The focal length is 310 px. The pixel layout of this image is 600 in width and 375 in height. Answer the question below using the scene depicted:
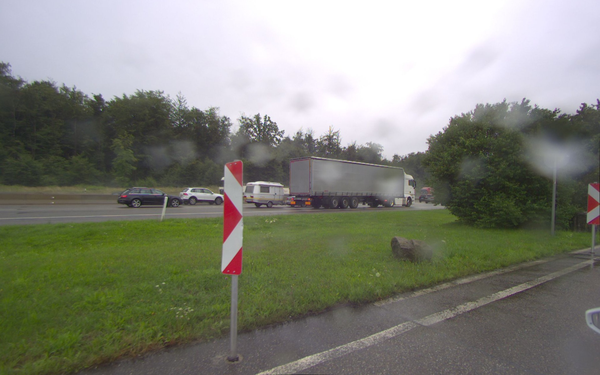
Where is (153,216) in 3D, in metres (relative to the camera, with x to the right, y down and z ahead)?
(-5.92, 1.02, 12.25)

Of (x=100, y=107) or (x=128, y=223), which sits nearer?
(x=128, y=223)

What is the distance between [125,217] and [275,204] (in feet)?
45.8

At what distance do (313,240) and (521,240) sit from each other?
552 centimetres

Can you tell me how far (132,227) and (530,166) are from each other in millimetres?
14319

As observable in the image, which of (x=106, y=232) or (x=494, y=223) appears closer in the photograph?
(x=106, y=232)

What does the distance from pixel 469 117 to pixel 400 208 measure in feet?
38.1

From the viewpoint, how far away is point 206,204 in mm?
2783

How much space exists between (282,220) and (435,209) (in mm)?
16275

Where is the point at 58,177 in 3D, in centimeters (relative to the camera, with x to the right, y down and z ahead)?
(-5045, -238, 6364)

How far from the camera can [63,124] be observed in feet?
242

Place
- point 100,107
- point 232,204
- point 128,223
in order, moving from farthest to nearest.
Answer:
1. point 100,107
2. point 128,223
3. point 232,204

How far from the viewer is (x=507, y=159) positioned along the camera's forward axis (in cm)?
1228

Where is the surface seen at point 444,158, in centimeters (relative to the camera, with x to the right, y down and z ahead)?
(610, -130, 1316)

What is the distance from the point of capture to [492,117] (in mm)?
13054

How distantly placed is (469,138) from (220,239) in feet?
35.0

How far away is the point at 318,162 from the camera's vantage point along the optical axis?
24.5 m

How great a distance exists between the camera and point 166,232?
33.3ft

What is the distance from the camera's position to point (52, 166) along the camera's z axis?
207ft

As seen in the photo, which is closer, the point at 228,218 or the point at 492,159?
the point at 228,218

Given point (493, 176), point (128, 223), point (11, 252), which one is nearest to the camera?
point (11, 252)

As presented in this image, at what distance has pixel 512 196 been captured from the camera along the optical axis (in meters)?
12.0

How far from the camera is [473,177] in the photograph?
42.3ft
